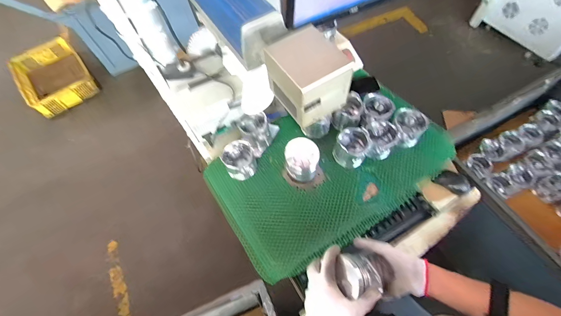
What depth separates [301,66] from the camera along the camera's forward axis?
0.42m

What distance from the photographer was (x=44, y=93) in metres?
2.04

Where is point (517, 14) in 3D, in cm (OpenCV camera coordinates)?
(160.7, -97.5, 178.0)

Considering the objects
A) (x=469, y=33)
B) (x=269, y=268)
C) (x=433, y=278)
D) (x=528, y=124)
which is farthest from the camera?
(x=469, y=33)

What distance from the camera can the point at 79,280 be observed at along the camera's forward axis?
157.7 centimetres

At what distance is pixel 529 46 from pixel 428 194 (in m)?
1.97

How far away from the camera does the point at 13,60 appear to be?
6.329 feet

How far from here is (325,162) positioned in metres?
0.79

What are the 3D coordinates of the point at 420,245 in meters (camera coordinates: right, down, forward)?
(0.381, 0.239, 0.717)

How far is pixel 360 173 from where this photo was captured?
75.5cm

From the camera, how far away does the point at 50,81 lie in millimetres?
2045

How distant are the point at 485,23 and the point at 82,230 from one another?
3.27 metres

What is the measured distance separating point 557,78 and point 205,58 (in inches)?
48.48

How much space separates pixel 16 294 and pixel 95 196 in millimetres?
601

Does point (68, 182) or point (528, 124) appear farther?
point (68, 182)

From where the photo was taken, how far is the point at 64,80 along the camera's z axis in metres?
2.12

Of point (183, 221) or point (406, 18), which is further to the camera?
point (406, 18)

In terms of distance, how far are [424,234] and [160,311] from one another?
4.030ft

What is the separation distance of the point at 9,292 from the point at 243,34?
188.1 cm

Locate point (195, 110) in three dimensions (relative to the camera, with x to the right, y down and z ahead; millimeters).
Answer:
(-262, -145, 806)

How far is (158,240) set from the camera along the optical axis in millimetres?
1421

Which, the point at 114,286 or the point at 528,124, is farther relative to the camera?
the point at 114,286

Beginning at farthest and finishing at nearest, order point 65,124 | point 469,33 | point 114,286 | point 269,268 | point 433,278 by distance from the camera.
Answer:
point 469,33 → point 65,124 → point 114,286 → point 269,268 → point 433,278
